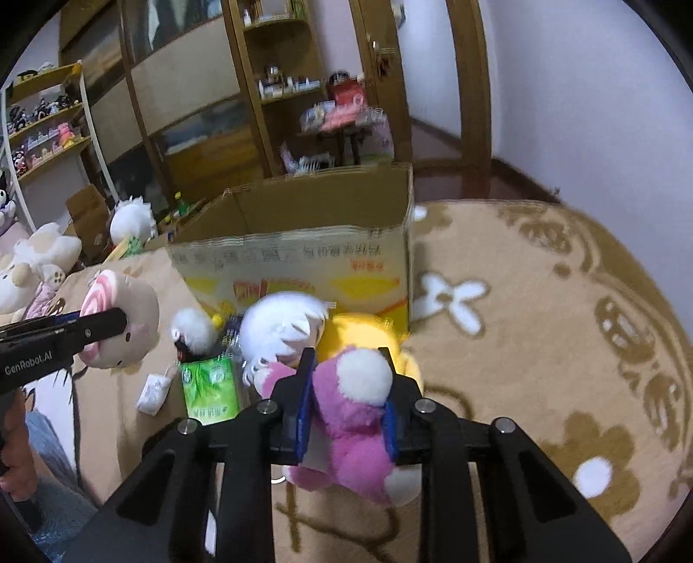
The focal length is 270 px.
From this vantage point, how far off is the small white fluffy toy at (190, 328)?

Looks like 0.24 meters.

How far away does the green tissue pack at (210, 384) sit from the point where this was shot?

That's 0.18 meters.

Estimate how far from the lens the surface at (215, 389) is.

0.17 meters or so.

From the small white fluffy toy at (190, 328), how far is the green tissue pack at (210, 384)?

Estimated: 0.09 meters.

